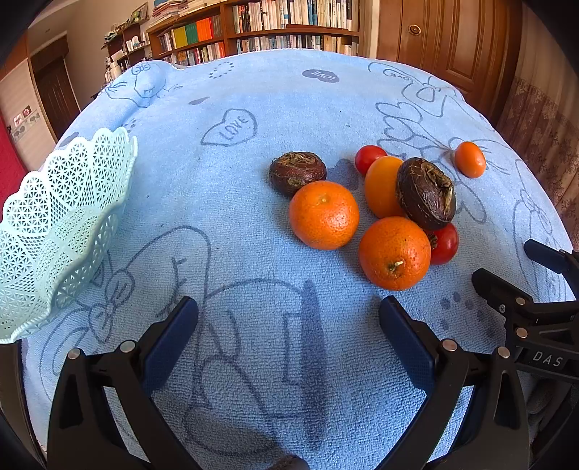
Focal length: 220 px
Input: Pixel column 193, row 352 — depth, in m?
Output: around 0.09m
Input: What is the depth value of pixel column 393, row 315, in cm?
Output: around 9cm
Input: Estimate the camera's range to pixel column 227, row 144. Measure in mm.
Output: around 192mm
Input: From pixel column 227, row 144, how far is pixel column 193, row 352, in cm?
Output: around 18cm
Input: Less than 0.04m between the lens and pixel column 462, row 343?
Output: no
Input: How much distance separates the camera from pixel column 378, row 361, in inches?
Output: around 3in
